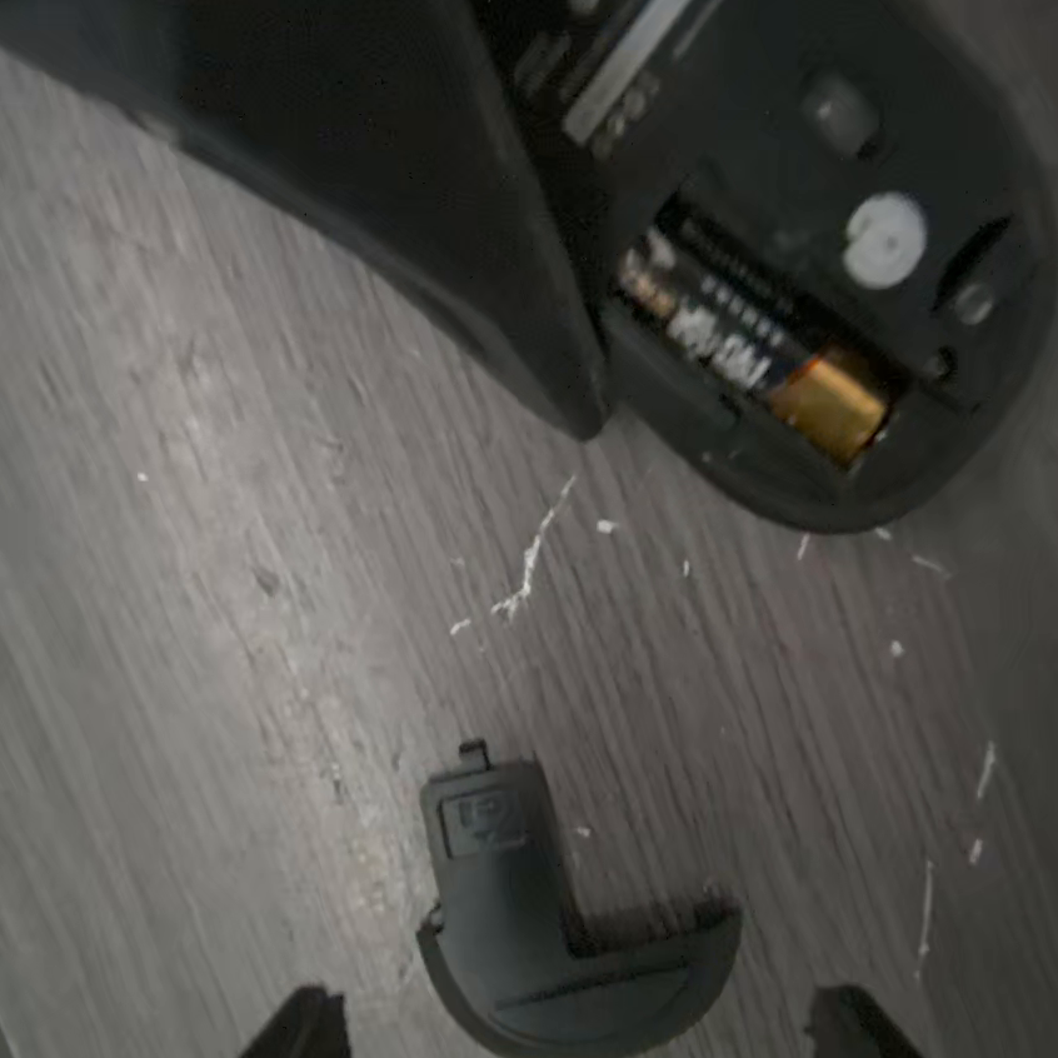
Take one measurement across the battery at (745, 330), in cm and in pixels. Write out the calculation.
Physical size ≈ 4.0 cm
Edge pixels: (640, 241), (873, 438)
Size in the image = √((873 − 640)² + (438 − 241)²) = 305 px
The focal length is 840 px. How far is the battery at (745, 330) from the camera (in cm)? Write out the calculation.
Depth = focal length × physical size / size in the image = 840 × 4.0 / 305 = 11.0 cm
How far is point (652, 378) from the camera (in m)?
0.114
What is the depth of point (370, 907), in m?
0.147
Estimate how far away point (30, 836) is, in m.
0.145
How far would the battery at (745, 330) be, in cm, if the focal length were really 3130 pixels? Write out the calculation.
Depth = focal length × physical size / size in the image = 3130 × 4.0 / 305 = 41.0 cm
